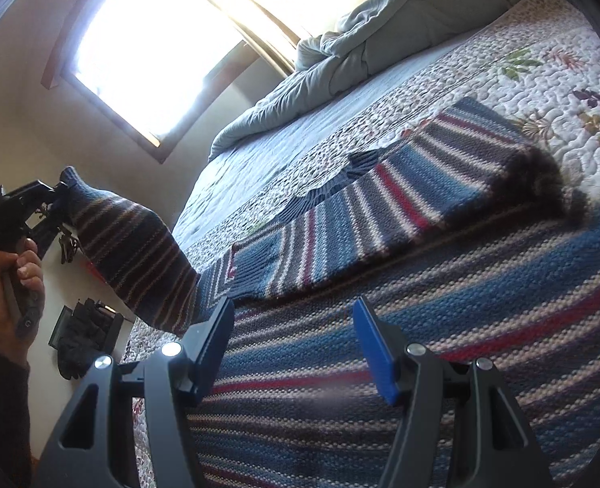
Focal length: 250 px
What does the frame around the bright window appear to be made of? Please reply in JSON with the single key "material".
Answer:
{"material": "wood"}
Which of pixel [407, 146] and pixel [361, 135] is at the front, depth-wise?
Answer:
Pixel [407, 146].
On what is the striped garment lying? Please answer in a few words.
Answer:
On the bed
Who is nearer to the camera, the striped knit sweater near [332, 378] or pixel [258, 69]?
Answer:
The striped knit sweater near [332, 378].
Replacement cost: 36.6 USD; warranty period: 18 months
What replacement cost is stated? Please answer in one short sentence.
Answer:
The stated replacement cost is 36.6 USD.
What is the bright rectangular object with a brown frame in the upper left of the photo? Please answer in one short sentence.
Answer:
It is a window.
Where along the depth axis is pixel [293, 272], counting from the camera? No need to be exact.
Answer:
Approx. 27 cm.
